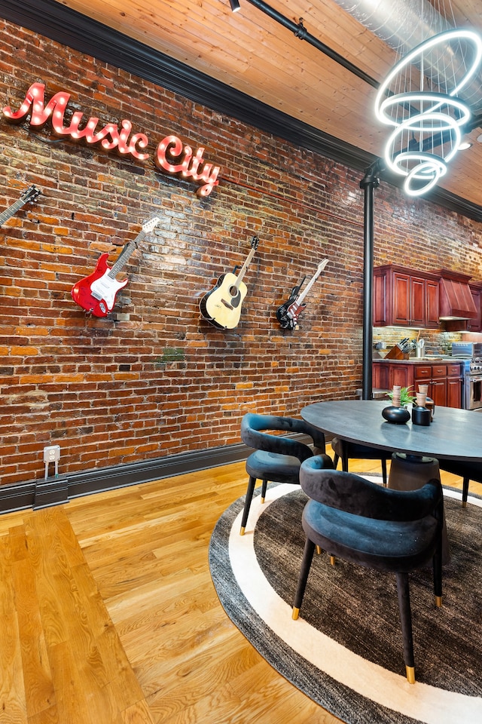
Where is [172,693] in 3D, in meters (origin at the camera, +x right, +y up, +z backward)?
(-0.25, -1.18, -1.22)

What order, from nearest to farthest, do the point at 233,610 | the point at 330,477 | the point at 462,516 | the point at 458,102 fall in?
the point at 330,477 < the point at 233,610 < the point at 458,102 < the point at 462,516

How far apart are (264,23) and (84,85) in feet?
4.93

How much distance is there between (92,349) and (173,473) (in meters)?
1.34

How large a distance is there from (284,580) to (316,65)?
403 cm

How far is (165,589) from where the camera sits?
1.75m

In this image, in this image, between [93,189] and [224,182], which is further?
[224,182]

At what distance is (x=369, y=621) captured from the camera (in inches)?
60.3

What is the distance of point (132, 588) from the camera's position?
5.75 ft

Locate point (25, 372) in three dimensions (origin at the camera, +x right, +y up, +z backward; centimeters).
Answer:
(-161, -8, -257)

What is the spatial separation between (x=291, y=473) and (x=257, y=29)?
3385mm

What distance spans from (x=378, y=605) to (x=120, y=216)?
126 inches

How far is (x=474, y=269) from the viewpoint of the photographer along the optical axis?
21.8 ft

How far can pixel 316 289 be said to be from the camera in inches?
168

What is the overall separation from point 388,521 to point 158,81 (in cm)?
381

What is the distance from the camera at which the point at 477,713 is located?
3.76ft

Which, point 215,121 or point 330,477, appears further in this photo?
point 215,121

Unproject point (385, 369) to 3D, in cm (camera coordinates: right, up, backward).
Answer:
(205, -11, -489)

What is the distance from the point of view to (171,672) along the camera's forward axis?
131 centimetres

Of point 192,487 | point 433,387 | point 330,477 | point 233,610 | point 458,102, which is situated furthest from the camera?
point 433,387

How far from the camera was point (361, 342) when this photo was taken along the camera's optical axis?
187 inches

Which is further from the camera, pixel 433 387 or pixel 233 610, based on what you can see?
pixel 433 387

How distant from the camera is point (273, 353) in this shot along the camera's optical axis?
3.93 m
